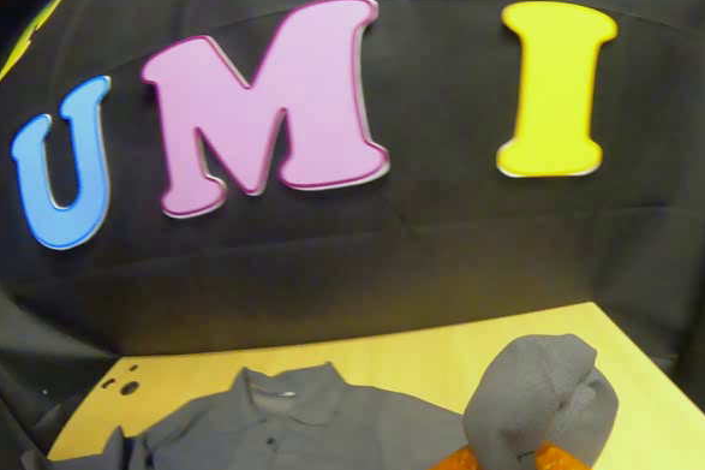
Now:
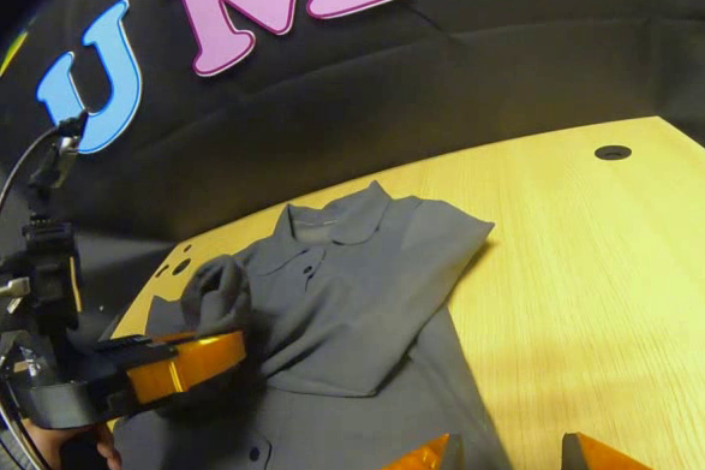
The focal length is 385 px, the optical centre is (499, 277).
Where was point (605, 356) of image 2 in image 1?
out of view
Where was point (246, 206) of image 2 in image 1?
[195, 345]
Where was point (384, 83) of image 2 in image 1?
[344, 264]
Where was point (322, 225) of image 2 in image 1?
[279, 396]
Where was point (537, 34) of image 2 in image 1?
[492, 229]
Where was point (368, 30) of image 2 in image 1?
[335, 208]
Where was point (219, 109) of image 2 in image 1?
[180, 255]
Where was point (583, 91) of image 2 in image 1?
[526, 282]
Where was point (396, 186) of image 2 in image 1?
[349, 367]
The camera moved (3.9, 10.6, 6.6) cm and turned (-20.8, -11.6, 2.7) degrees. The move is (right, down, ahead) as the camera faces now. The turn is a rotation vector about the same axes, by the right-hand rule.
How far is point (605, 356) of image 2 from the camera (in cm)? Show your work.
Match in image 1: out of view, so can't triangulate
Depth ≈ 26.0 cm
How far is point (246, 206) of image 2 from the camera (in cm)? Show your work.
Match in image 1: (195, 345)
Lens distortion: too large to triangulate
Depth ≈ 62.8 cm
